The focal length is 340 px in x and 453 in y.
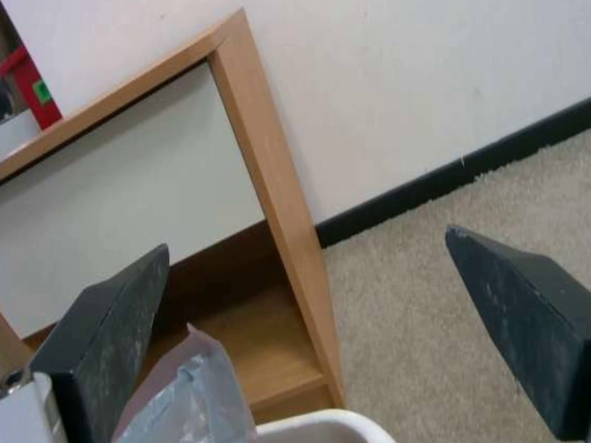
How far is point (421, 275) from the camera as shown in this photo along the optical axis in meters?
0.654

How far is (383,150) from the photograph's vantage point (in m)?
0.733

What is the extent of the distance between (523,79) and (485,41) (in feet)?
0.351

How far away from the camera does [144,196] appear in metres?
0.390

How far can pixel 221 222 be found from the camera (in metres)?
0.408

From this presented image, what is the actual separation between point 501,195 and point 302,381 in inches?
19.81

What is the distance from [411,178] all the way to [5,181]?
70.5 cm

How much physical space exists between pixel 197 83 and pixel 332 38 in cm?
37.9

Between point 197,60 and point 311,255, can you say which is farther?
point 311,255

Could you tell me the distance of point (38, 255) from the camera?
418 mm

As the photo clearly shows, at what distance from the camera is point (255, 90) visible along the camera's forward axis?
0.489 m

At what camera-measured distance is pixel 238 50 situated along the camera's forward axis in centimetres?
43.9

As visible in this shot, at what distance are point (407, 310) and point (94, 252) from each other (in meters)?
0.500

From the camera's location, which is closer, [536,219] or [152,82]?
[152,82]

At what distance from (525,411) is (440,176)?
411mm

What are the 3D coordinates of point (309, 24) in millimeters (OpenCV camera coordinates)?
(26, -276, 631)

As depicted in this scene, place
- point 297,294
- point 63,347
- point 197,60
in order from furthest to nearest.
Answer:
point 297,294, point 197,60, point 63,347

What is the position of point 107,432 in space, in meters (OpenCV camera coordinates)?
(-0.045, 0.038, 0.081)

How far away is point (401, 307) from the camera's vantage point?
0.626 m

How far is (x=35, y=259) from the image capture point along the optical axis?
42.0 centimetres

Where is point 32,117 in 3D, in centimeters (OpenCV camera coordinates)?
(-69.5, -20.6, 86.0)

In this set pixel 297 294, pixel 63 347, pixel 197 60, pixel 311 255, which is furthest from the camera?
pixel 311 255

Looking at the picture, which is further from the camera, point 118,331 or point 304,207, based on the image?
point 304,207
